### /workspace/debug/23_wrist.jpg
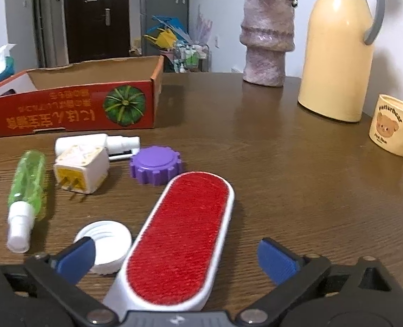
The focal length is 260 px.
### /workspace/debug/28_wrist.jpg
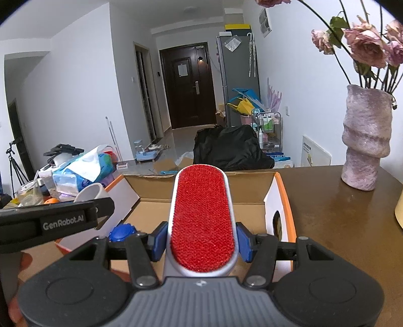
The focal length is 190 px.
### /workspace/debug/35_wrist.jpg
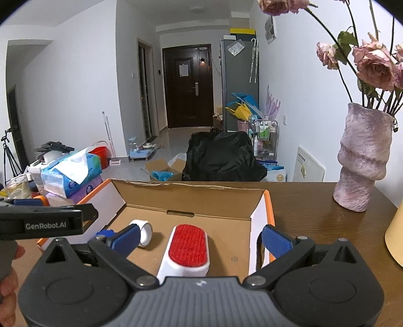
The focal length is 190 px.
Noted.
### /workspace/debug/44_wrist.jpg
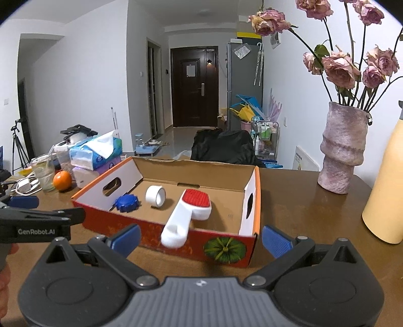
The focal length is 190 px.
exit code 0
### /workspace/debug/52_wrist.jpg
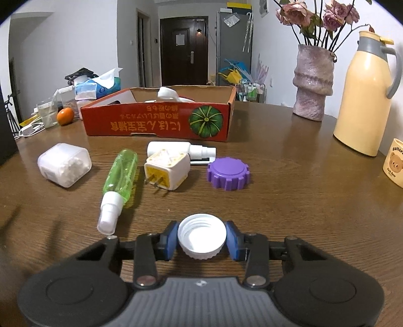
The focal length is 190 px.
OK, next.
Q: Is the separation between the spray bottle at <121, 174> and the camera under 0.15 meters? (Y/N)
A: N
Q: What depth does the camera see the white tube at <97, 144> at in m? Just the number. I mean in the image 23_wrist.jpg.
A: 0.267
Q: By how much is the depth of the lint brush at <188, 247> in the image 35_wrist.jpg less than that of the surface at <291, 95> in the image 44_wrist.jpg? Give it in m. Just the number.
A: 1.184
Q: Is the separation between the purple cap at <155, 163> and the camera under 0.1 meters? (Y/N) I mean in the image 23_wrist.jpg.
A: N
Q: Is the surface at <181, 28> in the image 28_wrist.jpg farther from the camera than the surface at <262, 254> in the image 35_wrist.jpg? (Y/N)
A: Y
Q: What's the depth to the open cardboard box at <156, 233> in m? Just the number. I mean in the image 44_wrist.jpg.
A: 0.257
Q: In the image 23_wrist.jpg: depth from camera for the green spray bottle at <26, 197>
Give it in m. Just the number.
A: 0.185
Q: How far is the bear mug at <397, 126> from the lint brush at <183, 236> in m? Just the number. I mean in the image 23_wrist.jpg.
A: 0.386
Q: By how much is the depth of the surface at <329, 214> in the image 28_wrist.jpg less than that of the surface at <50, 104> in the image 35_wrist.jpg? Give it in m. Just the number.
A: 1.904
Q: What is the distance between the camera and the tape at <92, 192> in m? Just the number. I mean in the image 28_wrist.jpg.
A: 0.194
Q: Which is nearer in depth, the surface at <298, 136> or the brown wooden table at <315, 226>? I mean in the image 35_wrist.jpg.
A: brown wooden table at <315, 226>
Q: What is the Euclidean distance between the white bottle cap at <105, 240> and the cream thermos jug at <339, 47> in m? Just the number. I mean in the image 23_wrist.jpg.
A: 0.463
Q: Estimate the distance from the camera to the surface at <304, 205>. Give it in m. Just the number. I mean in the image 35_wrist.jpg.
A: 0.379
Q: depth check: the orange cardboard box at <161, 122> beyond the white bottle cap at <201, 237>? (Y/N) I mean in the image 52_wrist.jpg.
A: Y
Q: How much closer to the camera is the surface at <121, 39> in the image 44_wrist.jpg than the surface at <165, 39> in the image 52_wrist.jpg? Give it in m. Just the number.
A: 1.605
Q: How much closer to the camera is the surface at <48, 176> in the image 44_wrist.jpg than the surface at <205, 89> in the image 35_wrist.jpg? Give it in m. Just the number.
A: 3.630
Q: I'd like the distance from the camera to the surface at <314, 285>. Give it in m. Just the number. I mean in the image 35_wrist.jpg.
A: 0.047
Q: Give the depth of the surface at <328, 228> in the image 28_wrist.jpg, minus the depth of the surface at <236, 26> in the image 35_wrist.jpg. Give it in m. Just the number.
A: -2.282
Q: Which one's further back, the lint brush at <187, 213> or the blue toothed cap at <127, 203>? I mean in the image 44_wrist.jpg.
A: blue toothed cap
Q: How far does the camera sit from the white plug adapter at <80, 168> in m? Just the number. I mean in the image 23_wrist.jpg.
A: 0.217
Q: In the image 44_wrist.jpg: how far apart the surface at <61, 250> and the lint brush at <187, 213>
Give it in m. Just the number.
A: 0.194
